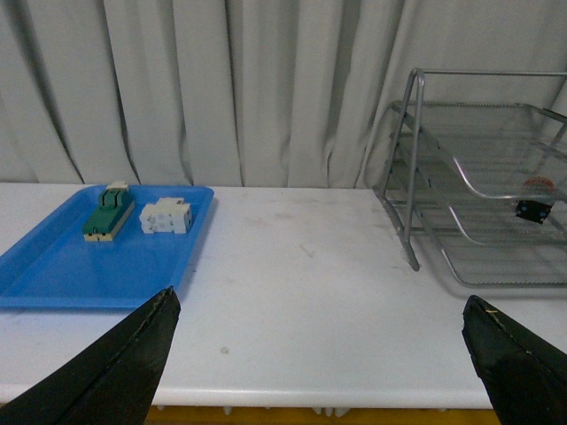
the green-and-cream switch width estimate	5.5 cm
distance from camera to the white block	57.9 cm
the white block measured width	8.5 cm
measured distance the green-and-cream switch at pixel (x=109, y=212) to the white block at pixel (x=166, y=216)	10.8 cm
